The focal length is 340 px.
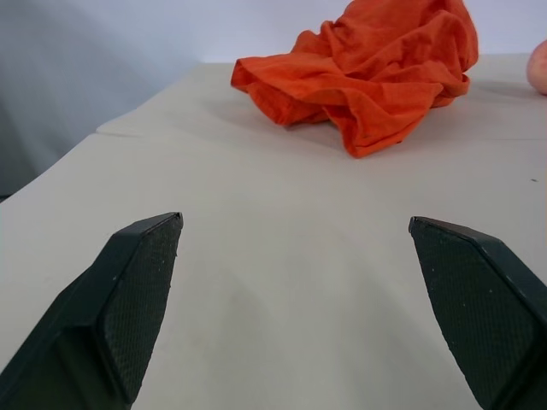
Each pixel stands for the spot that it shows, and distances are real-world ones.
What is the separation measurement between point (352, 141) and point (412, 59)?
0.329 ft

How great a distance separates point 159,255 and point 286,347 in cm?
8.5

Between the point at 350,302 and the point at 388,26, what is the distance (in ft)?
1.02

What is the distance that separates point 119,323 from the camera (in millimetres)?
63

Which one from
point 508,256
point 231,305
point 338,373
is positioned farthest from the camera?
point 231,305

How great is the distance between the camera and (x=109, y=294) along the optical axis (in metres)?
0.06

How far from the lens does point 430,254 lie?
92 millimetres

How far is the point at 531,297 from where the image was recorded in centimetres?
6.0

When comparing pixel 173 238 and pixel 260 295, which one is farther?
pixel 260 295

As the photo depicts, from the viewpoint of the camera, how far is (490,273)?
6.8 cm

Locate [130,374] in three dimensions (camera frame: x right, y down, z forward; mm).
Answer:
(-29, 34, 67)

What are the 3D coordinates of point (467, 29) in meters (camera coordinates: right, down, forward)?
(0.192, -0.175, 0.329)

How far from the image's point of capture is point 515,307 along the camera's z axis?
0.200ft

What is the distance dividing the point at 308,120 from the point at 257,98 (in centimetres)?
6.6

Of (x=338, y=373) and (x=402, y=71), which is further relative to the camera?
(x=402, y=71)

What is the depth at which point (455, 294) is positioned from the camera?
78mm

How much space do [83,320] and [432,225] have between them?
85 mm

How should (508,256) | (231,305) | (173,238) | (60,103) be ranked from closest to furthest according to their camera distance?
(508,256), (173,238), (231,305), (60,103)

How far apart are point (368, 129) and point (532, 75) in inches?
10.41

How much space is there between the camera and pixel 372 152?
31.2 centimetres

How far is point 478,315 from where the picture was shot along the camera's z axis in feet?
0.23

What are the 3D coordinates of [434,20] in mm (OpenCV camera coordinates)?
(154, -178, 317)
